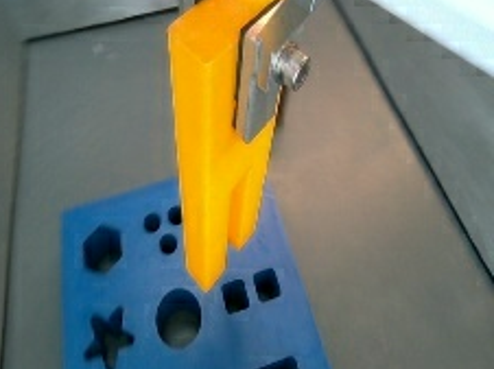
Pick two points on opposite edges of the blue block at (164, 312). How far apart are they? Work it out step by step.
Real size ≈ 23.1 cm
Edges: (64, 312), (309, 312)
Apparent size = 309 − 64 = 245 px
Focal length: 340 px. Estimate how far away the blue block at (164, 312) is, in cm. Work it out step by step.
Depth = focal length × real size / apparent size = 340 × 23.1 / 245 = 32.1 cm
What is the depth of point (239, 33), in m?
0.118
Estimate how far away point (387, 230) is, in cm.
41.3
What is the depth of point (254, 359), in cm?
30.3
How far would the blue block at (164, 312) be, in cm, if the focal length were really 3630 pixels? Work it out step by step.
Depth = focal length × real size / apparent size = 3630 × 23.1 / 245 = 342.3 cm
